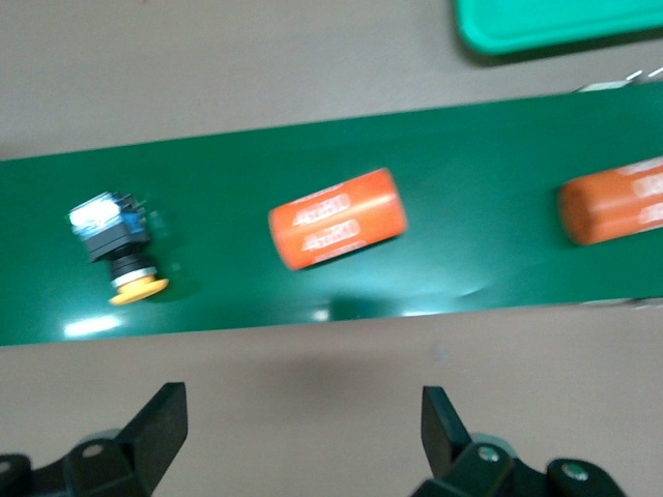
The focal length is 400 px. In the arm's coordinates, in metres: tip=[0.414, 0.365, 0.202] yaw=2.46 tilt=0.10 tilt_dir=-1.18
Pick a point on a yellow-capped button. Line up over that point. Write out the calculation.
Yellow-capped button: pixel (116, 249)
Going straight down, the gripper lands at: (334, 318)
Gap right in the image ≈ -0.148 m
Gap up in the image ≈ 0.055 m
Image right, in the arm's axes = (cos(yaw), sin(yaw)) = (cos(2.46), sin(2.46)) = (-0.777, 0.630)
Image up, in the arm's axes = (-sin(yaw), cos(yaw)) = (-0.630, -0.777)
Move = gap right · image right + gap up · image up = -0.148 · (-0.777, 0.630) + 0.055 · (-0.630, -0.777) = (0.080, -0.136) m
Goal = tip + move = (0.414, 0.365) + (0.080, -0.136) = (0.494, 0.229) m
Distance to move = √(0.080² + (-0.136)²) = 0.158 m
Lined up to begin with (within 0.02 m)? 0.158 ≥ 0.02, so no
